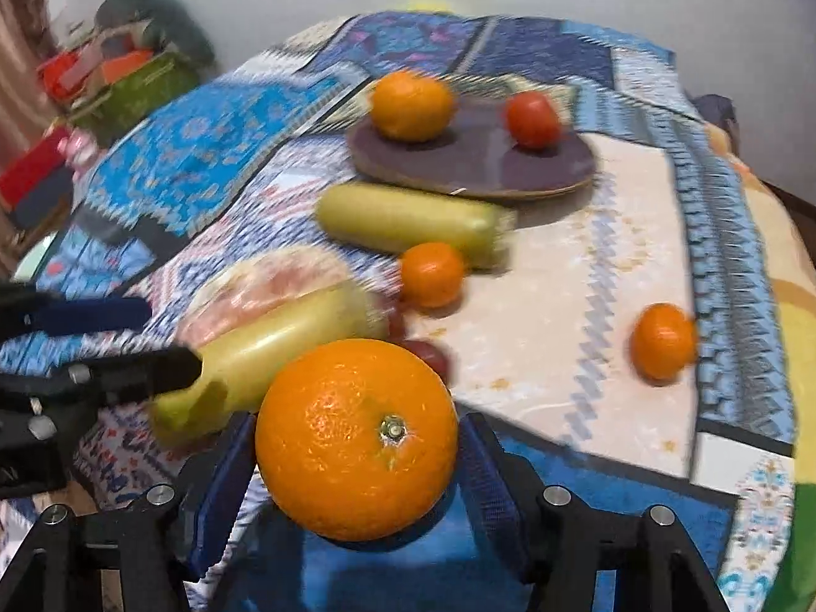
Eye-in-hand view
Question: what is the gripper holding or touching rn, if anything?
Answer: a big orange fruit

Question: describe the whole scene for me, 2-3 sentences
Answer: A black gripper is at the bottom of the view with a big orange fruit between its fingers, over a patchwork cloth with blue and cream patches. Further back are smaller orange fruits, two pale green cylindrical items, some dark red round items and a dark plate with two round items on it. Blurry colorful clutter sits at the upper left.

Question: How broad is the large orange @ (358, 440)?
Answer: About 5.5 cm

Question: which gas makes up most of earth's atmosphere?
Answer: nitrogen

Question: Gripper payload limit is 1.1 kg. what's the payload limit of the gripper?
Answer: The gripper's payload limit is 1.1 kg.

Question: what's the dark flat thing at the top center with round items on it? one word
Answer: Plate

